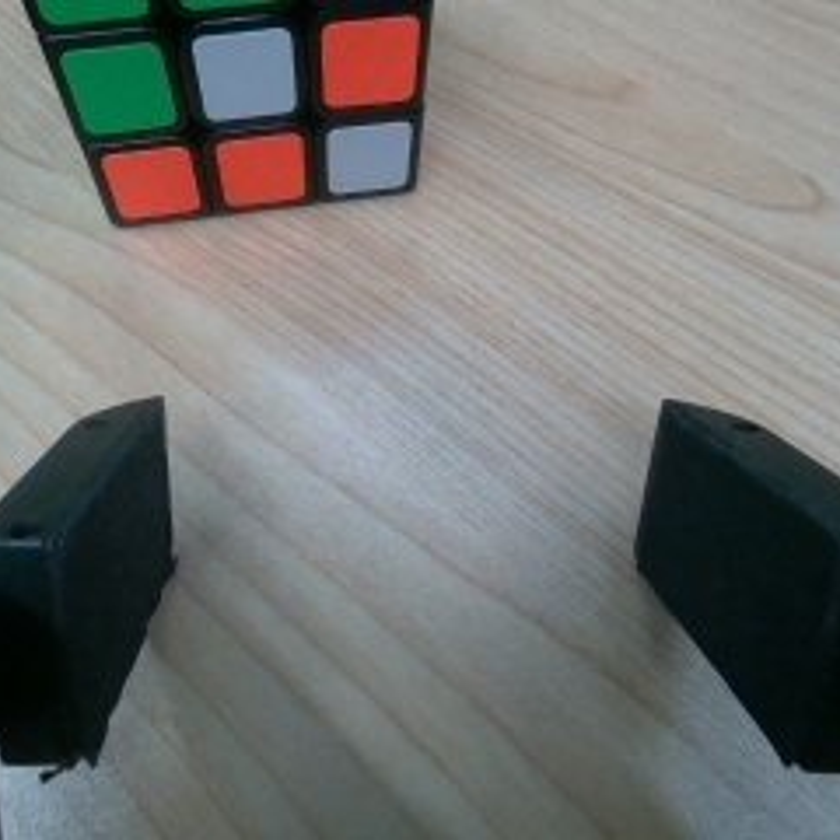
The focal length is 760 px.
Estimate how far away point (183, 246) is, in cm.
13.4
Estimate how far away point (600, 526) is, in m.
0.107
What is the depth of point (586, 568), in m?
0.104
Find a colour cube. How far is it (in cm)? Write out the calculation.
Pixel: (232, 96)
Edge pixels: (68, 112), (421, 112)
Size in pixels = 421 − 68 = 353 px
Actual size ≈ 5.5 cm
Depth = focal length × actual size / size in pixels = 760 × 5.5 / 353 = 11.8 cm
